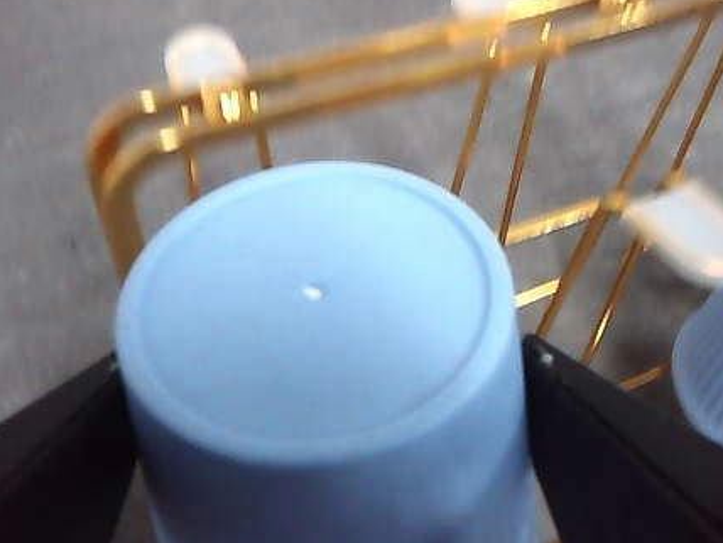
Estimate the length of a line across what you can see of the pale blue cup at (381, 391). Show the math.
Real span ≈ 5.0 cm
Edge pixels: (132, 417), (520, 378)
Span in pixels = √((520 − 132)² + (417 − 378)²) = 390 px
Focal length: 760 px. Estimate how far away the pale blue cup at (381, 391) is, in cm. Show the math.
Depth = focal length × real span / span in pixels = 760 × 5.0 / 390 = 9.7 cm
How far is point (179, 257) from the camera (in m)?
0.11
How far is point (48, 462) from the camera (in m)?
0.09
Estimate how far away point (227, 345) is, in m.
0.10
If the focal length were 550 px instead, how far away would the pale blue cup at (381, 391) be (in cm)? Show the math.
Depth = focal length × real span / span in pixels = 550 × 5.0 / 390 = 7.1 cm
